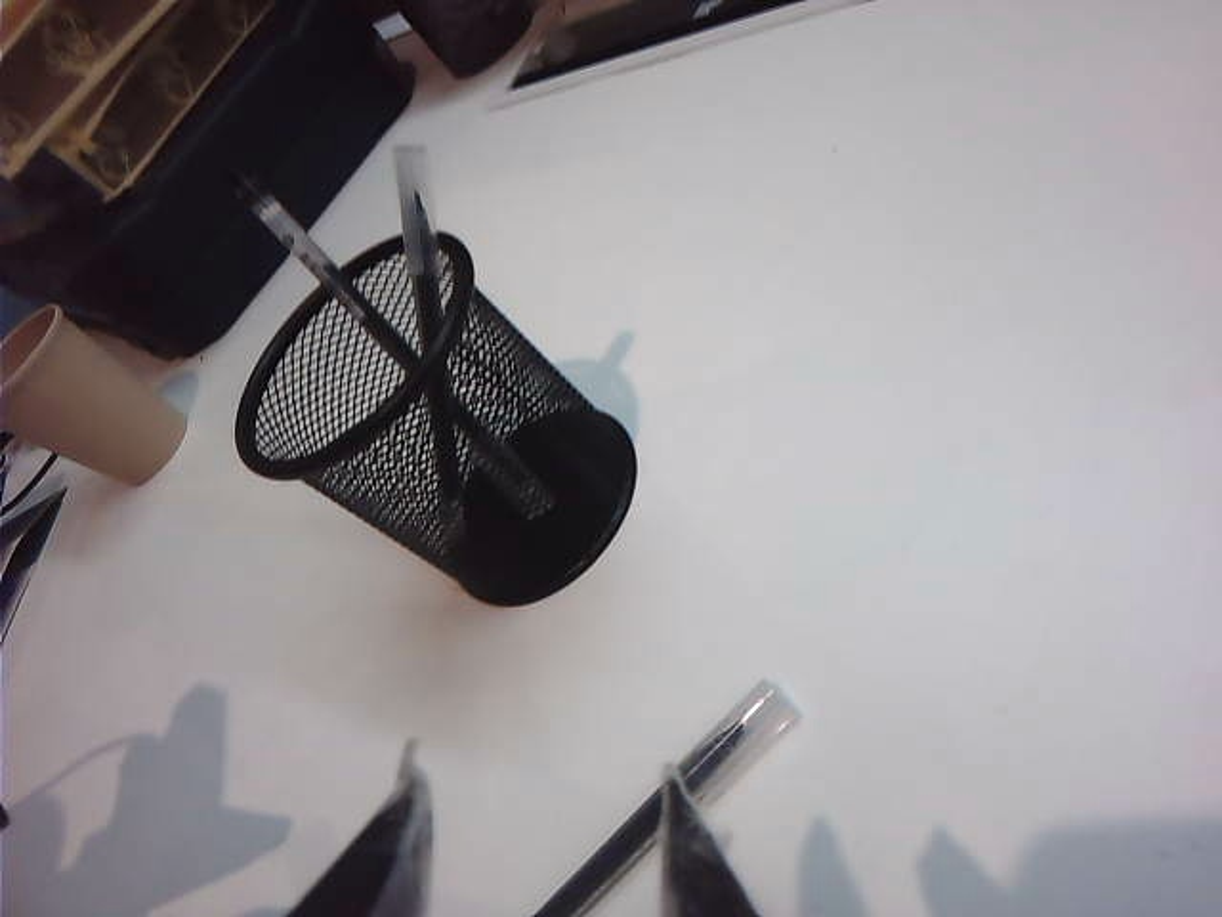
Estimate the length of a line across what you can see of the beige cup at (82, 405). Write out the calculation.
Physical size ≈ 6.1 cm
Opposite edges: (50, 450), (116, 359)
Apparent size = √((116 − 50)² + (450 − 359)²) = 112 px
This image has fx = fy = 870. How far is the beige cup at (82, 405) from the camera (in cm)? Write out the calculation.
Distance = focal length × physical size / apparent size = 870 × 6.1 / 112 = 47.4 cm
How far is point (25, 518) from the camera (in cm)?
56.7
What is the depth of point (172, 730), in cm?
36.7
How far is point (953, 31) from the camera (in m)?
0.35
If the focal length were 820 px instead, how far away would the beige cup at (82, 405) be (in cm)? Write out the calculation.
Distance = focal length × physical size / apparent size = 820 × 6.1 / 112 = 44.7 cm
